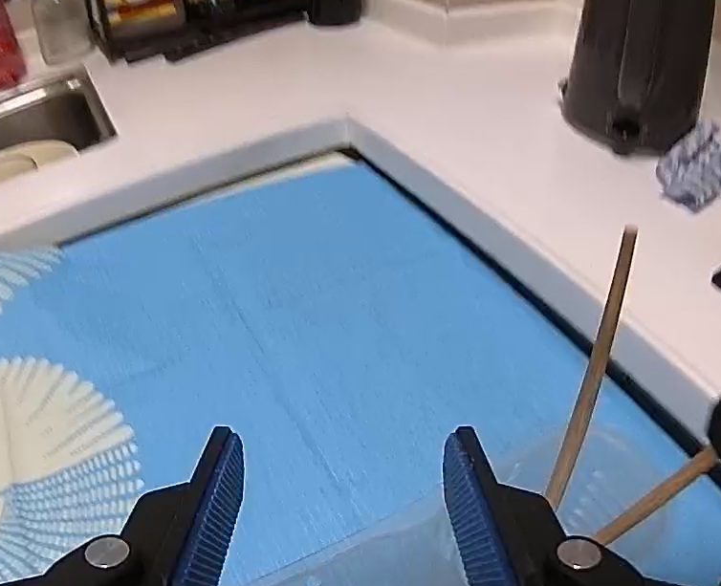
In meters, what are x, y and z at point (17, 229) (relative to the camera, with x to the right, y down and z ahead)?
(-0.323, -0.060, 0.487)

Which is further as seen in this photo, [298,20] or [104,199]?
[298,20]

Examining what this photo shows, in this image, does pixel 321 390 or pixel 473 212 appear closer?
pixel 321 390

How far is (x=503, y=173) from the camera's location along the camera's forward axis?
0.521 metres

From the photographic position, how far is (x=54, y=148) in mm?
728

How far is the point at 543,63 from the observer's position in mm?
749

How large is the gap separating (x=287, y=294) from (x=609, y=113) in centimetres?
36.3

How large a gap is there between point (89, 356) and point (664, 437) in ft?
1.408

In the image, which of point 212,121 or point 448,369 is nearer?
point 448,369

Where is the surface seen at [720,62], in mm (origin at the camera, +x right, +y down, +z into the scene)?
(545, -346, 719)

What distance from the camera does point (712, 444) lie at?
0.105 meters

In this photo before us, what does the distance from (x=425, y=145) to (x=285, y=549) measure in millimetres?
397

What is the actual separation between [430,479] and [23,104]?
2.708ft

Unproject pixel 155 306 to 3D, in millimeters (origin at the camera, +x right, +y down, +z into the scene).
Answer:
(-167, 11, 461)

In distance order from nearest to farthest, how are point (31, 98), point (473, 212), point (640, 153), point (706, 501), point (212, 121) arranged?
point (706, 501) → point (473, 212) → point (640, 153) → point (212, 121) → point (31, 98)

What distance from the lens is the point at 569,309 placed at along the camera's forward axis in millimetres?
423

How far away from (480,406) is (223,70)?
1.936ft

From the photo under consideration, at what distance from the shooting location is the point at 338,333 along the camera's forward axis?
444 millimetres

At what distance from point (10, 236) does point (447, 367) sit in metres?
0.413

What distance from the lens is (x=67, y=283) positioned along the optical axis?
1.555ft

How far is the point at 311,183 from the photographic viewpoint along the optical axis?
0.596 m

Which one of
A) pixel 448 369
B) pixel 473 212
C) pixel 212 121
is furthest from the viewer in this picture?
pixel 212 121

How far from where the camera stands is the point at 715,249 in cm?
43.6
